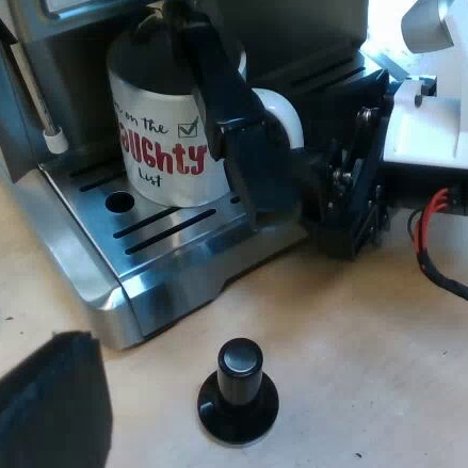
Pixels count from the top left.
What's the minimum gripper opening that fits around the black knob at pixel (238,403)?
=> I'd say 4.7 centimetres.
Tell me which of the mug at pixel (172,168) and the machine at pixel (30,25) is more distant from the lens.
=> The mug, by depth.
